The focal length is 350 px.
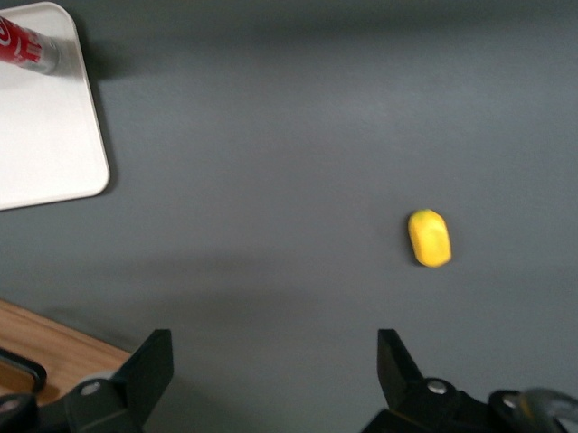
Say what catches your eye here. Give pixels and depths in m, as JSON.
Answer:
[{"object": "tray", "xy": [43, 145], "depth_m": 0.512}]

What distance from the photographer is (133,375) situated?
107mm

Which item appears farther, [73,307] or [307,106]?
[73,307]

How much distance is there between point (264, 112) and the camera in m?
0.489

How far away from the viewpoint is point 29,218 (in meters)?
0.534

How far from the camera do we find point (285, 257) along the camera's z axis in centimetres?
52.4

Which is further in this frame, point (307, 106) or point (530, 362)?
point (530, 362)

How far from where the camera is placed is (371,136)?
48.8 cm

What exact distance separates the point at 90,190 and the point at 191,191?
0.503ft

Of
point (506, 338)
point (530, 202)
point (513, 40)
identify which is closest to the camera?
point (513, 40)

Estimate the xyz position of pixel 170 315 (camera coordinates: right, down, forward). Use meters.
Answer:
(-0.187, 0.157, 0.550)

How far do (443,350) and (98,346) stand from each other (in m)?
0.544

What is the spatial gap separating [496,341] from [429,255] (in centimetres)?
20.2

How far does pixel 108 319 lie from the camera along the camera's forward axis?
557mm

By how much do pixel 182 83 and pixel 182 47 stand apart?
0.048 metres

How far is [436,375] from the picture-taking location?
54.5 centimetres

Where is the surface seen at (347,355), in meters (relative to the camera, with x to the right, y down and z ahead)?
(0.093, 0.220, 0.546)

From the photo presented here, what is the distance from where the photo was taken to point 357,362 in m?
0.548
